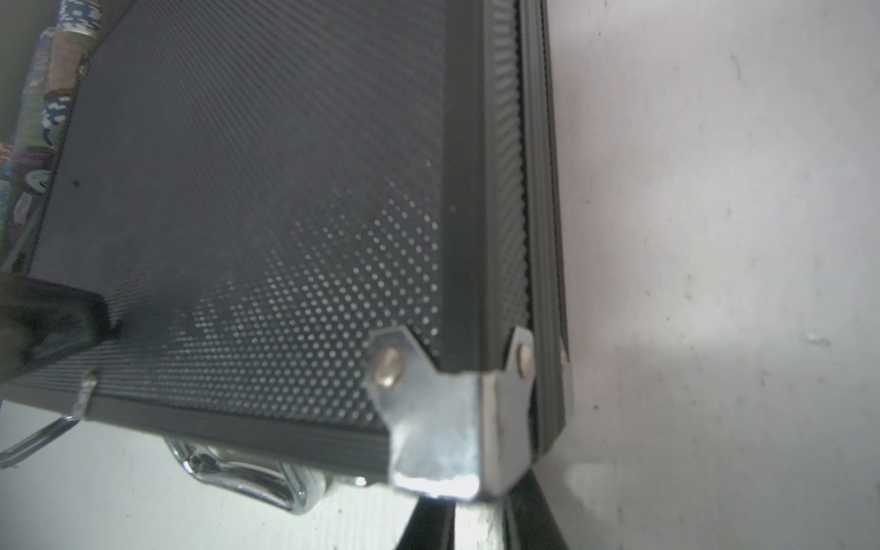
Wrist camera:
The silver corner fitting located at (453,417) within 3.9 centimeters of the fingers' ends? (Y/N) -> N
